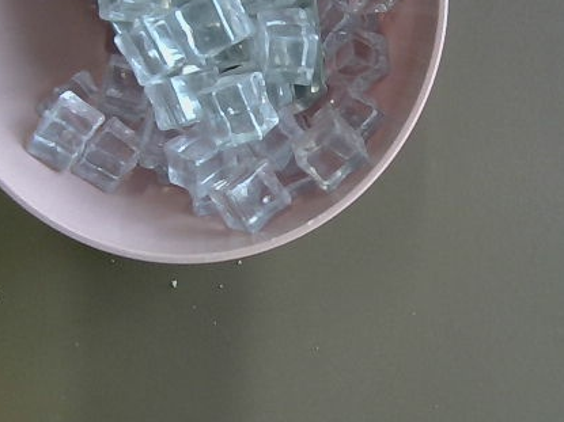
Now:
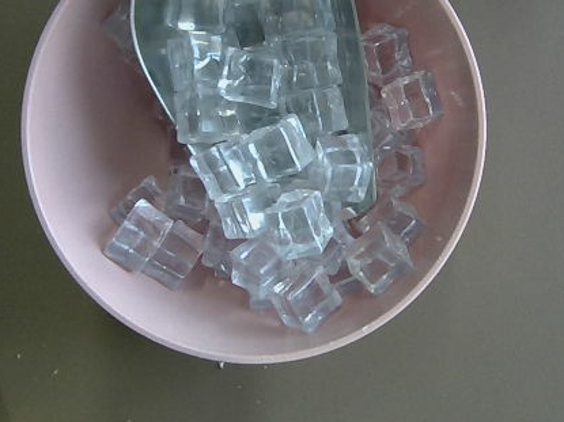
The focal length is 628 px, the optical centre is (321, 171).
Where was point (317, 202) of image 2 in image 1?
[257, 83]
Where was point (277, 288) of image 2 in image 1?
[218, 185]
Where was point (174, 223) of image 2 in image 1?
[108, 119]
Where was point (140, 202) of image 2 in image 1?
[66, 94]
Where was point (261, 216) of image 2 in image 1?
[196, 102]
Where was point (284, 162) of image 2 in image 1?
[219, 38]
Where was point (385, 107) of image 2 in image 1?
out of view
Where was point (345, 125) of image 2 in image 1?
[292, 0]
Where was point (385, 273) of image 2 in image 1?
[339, 168]
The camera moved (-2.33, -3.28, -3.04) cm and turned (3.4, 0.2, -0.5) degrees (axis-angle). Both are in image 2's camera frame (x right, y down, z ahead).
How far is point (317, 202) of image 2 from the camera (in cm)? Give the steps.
In image 1: (257, 83)
Lens distortion: small
Corrected for the turn = (257, 83) rotated by (-3.4, -0.2, 0.5) degrees = (256, 120)
Shift in y = 120 - 202 = -82 px
Pixels from centre = 120 - 171 = -51 px
Depth = (focal length * move down - pixels from centre * move ahead) / shift = (628 * (-3.28) - (-51) * (-3.04)) / (-82) = (-2059.84 - 155.04) / (-82) = -2214.88 / (-82) = 27.0 cm
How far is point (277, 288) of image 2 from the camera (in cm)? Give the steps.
In image 1: (218, 185)
Lens distortion: small
Corrected for the turn = (218, 185) rotated by (-3.4, -0.2, 0.5) degrees = (215, 221)
Shift in y = 221 - 288 = -67 px
Pixels from centre = 221 - 171 = 50 px
Depth = (focal length * move down - pixels from centre * move ahead) / shift = (628 * (-3.28) - 50 * (-3.04)) / (-67) = (-2059.84 - (-152)) / (-67) = -1907.84 / (-67) = 28.5 cm
